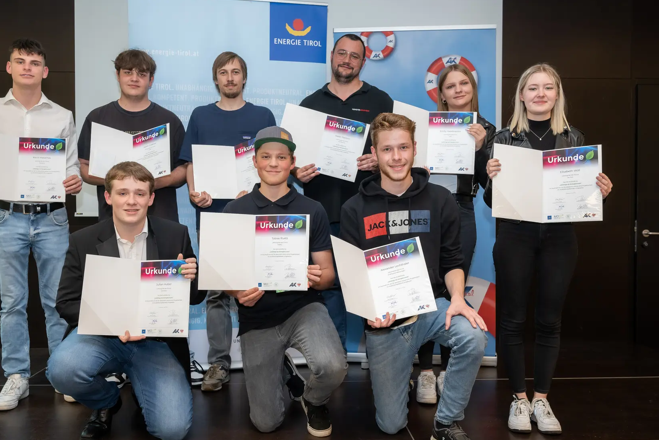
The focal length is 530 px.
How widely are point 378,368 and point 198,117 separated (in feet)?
6.68

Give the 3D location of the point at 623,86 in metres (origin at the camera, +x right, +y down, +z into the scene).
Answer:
(2.87, -1.30, 5.27)

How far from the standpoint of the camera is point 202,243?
262 centimetres

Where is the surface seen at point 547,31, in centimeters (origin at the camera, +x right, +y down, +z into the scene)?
(211, -182, 520)

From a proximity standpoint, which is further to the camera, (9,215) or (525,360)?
(525,360)

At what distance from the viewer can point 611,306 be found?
533 cm

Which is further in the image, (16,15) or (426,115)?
(16,15)

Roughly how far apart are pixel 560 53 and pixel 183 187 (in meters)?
3.83

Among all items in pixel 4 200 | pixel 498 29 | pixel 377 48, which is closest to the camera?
pixel 4 200

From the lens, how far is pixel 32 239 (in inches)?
128

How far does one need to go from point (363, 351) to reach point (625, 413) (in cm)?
183

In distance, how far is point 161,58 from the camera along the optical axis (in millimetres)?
3850

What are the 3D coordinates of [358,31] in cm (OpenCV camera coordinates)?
(23, -149, 421)

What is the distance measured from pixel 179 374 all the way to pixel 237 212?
905mm

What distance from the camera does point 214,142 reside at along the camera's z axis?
3533 millimetres

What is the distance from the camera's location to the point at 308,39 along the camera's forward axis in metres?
4.06

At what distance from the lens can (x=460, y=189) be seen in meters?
3.42

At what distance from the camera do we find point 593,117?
5.27 meters

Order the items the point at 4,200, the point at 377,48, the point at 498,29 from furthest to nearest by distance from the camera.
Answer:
the point at 498,29, the point at 377,48, the point at 4,200

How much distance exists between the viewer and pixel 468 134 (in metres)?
3.21

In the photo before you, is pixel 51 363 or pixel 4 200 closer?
pixel 51 363

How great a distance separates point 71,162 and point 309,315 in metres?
1.83

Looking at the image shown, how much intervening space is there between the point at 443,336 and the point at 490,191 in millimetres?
884
